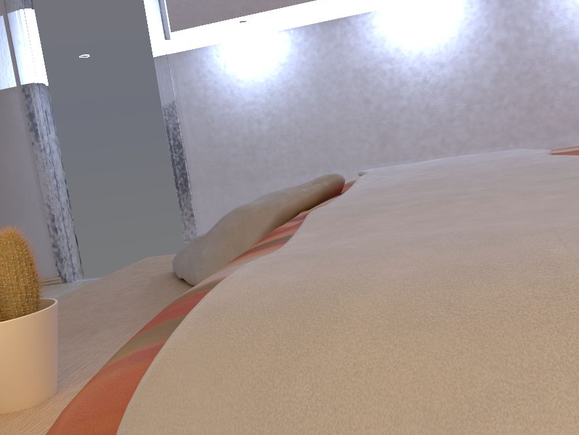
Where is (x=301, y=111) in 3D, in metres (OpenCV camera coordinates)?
(0.07, -0.61, 3.33)

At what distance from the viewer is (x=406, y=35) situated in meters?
3.16

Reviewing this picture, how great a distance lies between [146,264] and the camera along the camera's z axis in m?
1.99

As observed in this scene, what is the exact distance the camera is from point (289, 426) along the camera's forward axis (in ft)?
1.01

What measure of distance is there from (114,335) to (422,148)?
2.44 meters

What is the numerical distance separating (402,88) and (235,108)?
96 cm

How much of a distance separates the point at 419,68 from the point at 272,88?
2.70ft

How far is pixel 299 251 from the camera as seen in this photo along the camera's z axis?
1.78 ft

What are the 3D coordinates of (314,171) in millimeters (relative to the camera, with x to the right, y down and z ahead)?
(143, -263, 3362)

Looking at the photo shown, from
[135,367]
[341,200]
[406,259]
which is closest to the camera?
[135,367]

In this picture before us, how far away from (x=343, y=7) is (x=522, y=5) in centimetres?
92

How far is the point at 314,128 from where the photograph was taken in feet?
10.9

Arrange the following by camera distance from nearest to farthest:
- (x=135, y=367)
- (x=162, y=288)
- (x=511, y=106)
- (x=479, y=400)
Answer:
(x=479, y=400), (x=135, y=367), (x=162, y=288), (x=511, y=106)

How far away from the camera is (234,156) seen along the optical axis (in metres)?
3.45

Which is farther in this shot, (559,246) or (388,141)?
(388,141)

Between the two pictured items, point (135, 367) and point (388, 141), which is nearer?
point (135, 367)

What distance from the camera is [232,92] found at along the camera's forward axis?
134 inches

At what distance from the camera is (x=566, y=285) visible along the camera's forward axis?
1.12ft

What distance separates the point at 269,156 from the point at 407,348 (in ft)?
10.2

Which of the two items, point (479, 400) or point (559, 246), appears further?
point (559, 246)

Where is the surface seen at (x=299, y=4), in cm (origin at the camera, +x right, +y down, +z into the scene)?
(5, -111, 304)

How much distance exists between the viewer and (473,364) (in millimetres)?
309

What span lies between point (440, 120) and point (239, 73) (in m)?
1.17
